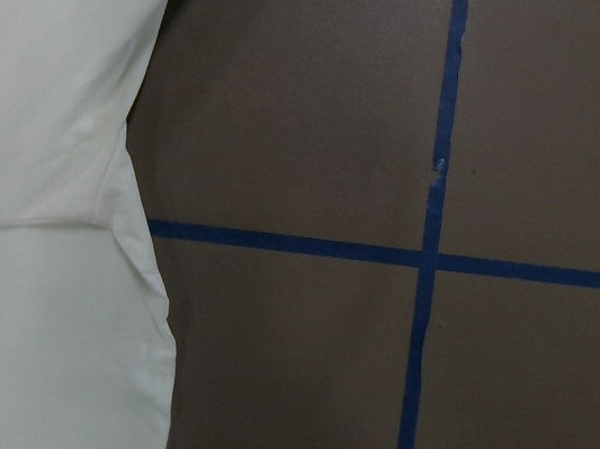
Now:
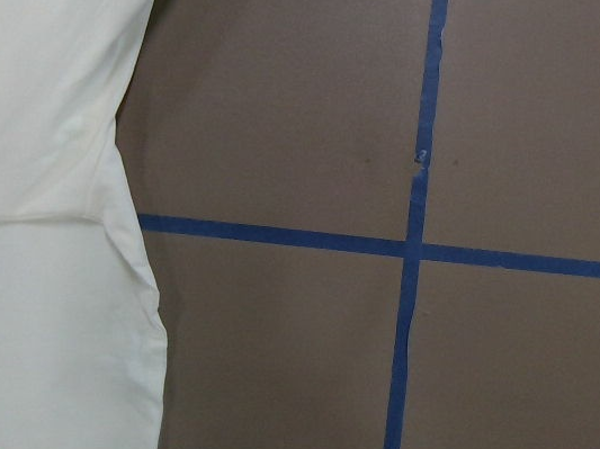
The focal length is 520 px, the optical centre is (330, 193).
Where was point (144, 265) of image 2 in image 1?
[154, 272]
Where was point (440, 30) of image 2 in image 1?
[459, 38]
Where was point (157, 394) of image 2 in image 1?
[164, 405]
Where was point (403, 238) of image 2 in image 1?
[419, 247]
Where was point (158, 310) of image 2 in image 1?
[167, 318]
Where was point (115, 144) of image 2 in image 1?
[126, 148]
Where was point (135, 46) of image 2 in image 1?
[148, 47]
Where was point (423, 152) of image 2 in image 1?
[441, 161]
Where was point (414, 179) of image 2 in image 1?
[431, 188]
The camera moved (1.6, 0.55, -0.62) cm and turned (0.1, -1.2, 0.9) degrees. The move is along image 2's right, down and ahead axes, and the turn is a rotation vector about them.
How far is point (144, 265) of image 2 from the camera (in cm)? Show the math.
Match in image 1: (154, 272)
Lens distortion: small
Corrected for the turn = (154, 272) rotated by (-0.1, 1.2, -0.9) degrees = (167, 275)
Disparity in x = 167 - 144 = 23 px
Pixels from centre = 167 - 330 = -163 px
Depth = (focal length * move right - pixels from centre * move ahead) / disparity = (520 * 1.6 - (-163) * (-0.62)) / 23 = (832 - 101.06) / 23 = 730.94 / 23 = 31.8 cm
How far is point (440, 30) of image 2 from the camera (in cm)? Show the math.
Match in image 1: (459, 38)
Lens distortion: small
Corrected for the turn = (459, 38) rotated by (-0.1, 1.2, -0.9) degrees = (468, 36)
Disparity in x = 468 - 440 = 28 px
Pixels from centre = 468 - 330 = 138 px
Depth = (focal length * move right - pixels from centre * move ahead) / disparity = (520 * 1.6 - 138 * (-0.62)) / 28 = (832 - (-85.56)) / 28 = 917.56 / 28 = 32.8 cm
